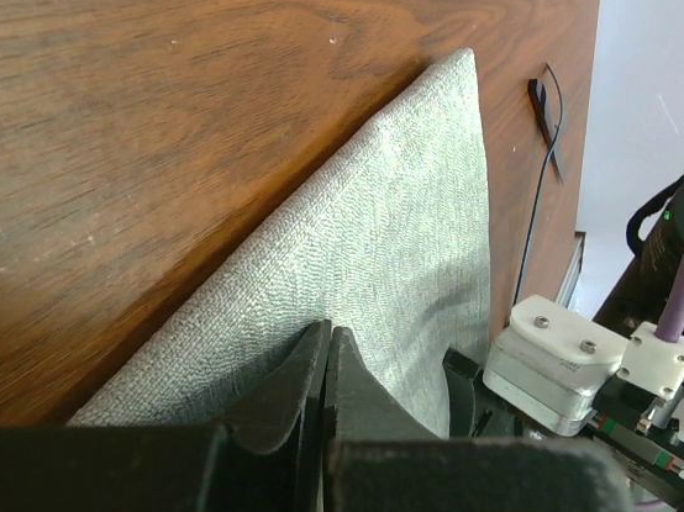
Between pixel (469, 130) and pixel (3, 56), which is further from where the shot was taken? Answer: pixel (469, 130)
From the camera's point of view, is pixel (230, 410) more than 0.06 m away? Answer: Yes.
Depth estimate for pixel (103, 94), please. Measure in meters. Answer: 0.086
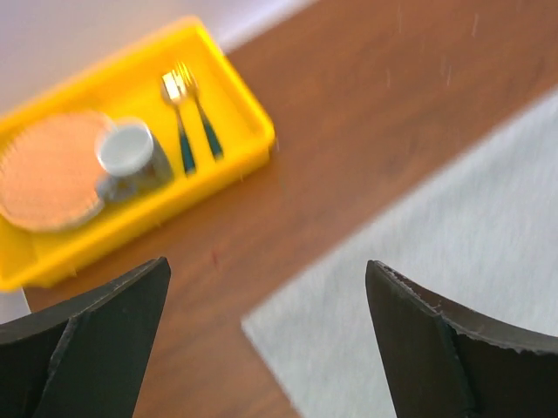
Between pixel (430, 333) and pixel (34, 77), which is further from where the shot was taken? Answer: pixel (34, 77)
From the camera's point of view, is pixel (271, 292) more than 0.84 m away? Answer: No.
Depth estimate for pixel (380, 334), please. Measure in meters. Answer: 0.126
